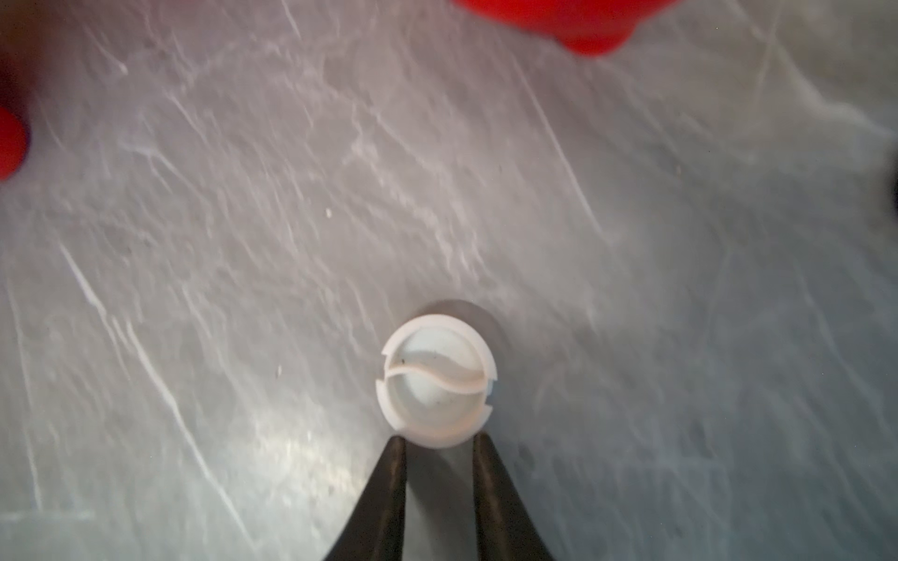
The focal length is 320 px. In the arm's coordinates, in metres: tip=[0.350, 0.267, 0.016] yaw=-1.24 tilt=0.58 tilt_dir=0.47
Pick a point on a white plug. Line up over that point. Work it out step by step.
White plug: at (438, 382)
Spot straight below the gripper: (441, 452)
Offset right in the image ≈ 0.000 m
Offset up in the image ≈ 0.020 m
Image right, in the arm's axes = (cos(yaw), sin(yaw)) = (cos(-1.24), sin(-1.24)) = (0.325, -0.946)
Image up, in the arm's axes = (-sin(yaw), cos(yaw)) = (0.946, 0.325)
Move = offset right * image right + offset up * image up = 0.000 * (0.325, -0.946) + 0.020 * (0.946, 0.325) = (0.019, 0.007) m
Target = tip + move = (0.350, 0.267) + (0.019, 0.007) = (0.369, 0.274) m
Length of the move = sqrt(0.019^2 + 0.007^2) = 0.02025 m
Lined up before moving (within 0.02 m)? 0.02025 >= 0.02, so no
